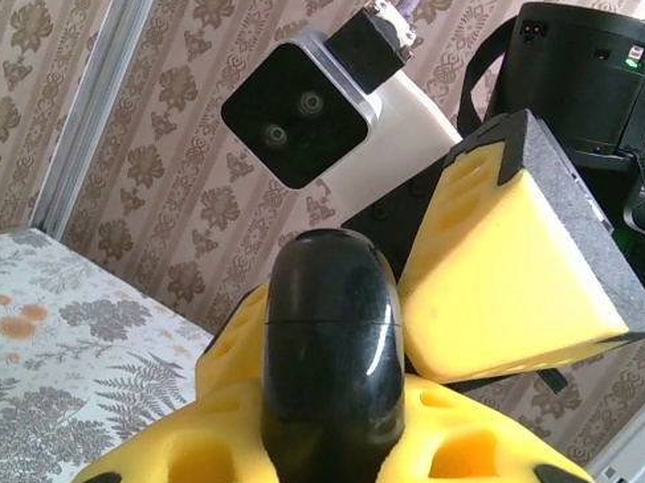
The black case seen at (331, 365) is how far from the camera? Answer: 6.7cm
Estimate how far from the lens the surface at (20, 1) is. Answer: 60.7cm
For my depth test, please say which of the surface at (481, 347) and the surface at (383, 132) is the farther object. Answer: the surface at (383, 132)
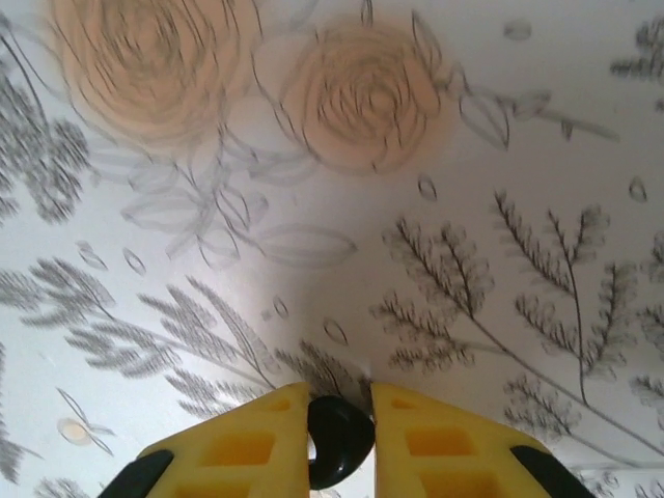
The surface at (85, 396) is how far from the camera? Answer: 10.6cm
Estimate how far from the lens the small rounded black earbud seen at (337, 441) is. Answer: 9.2cm
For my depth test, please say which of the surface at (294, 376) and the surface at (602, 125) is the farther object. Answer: the surface at (294, 376)
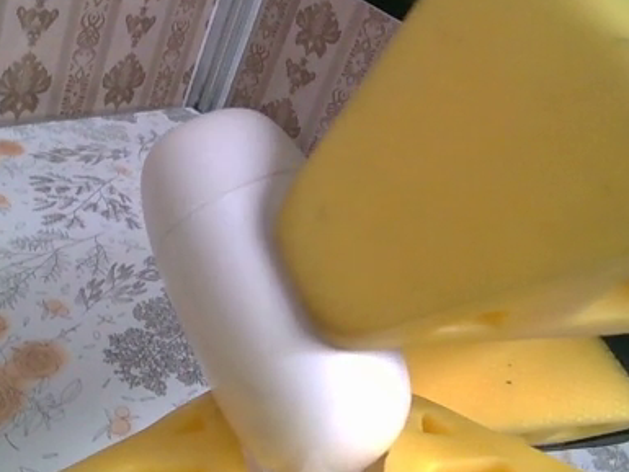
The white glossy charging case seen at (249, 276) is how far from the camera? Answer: 6.5cm
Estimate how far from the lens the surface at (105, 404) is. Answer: 37.9cm
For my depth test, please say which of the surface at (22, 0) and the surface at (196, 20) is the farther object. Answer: the surface at (196, 20)
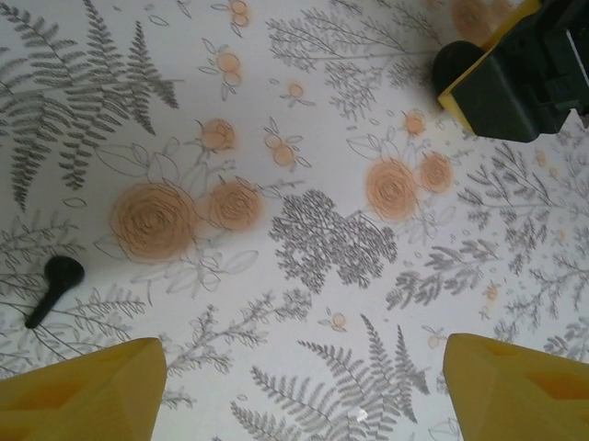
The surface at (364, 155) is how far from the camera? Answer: 23.3cm
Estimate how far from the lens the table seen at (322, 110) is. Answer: 22.5cm
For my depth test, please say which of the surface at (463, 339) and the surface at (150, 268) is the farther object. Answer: the surface at (150, 268)
